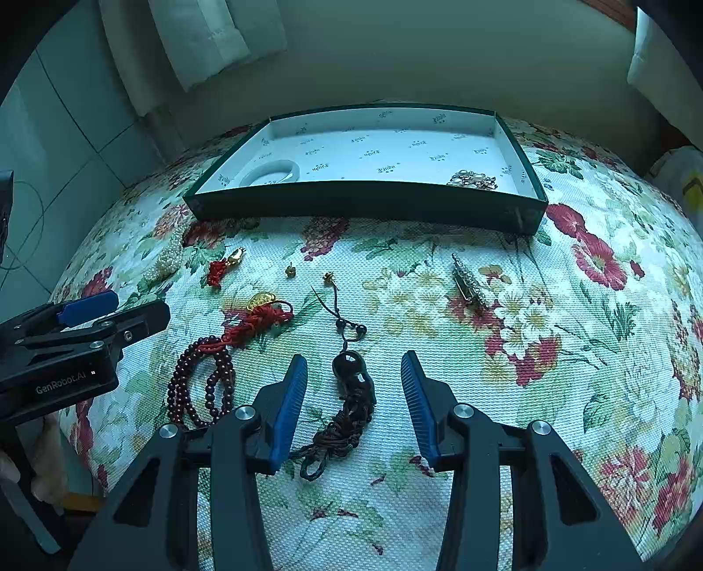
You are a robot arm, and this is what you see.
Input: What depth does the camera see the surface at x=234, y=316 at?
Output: approximately 17.4 centimetres
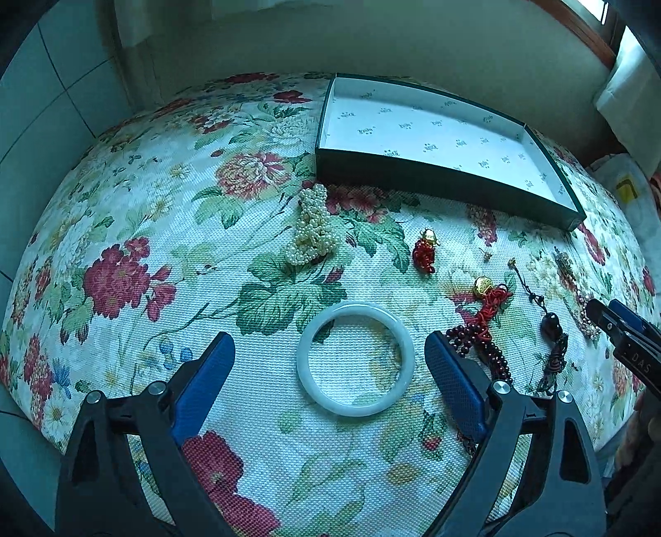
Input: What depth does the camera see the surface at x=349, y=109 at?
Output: approximately 28.6 centimetres
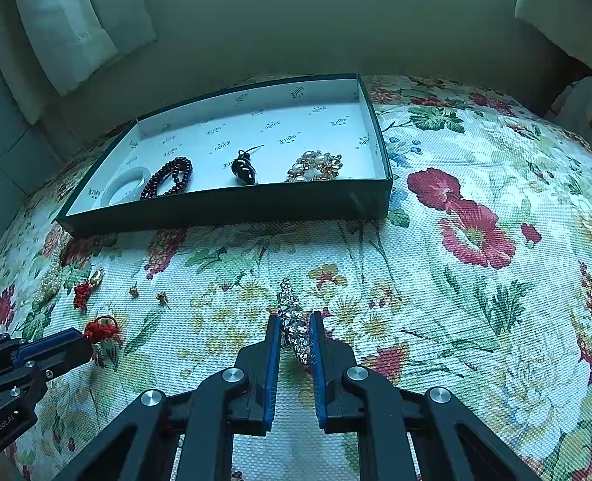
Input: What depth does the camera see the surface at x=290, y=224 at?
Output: approximately 18.7 centimetres
